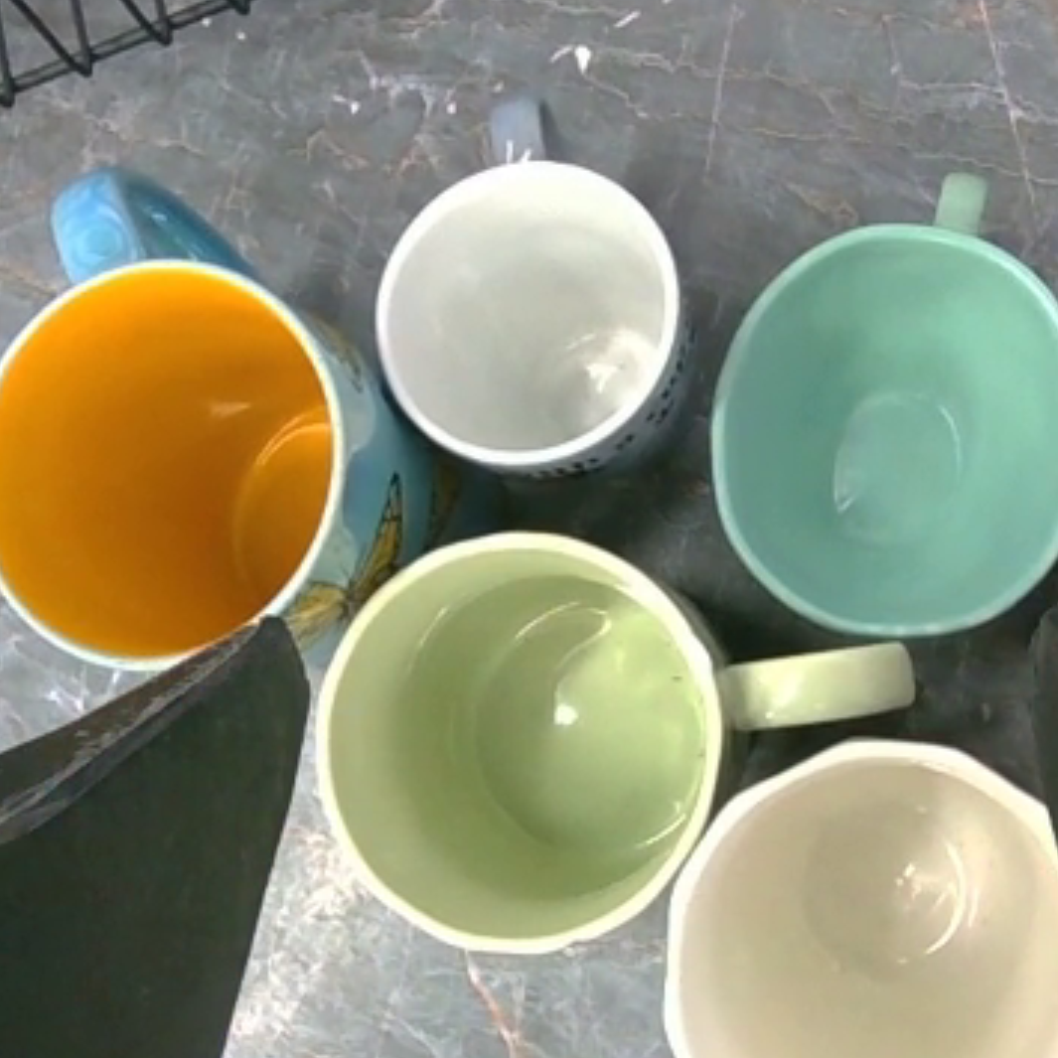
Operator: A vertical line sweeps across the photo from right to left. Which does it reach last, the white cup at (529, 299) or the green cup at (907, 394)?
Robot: The white cup
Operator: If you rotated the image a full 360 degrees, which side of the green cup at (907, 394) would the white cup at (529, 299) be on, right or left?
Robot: Left
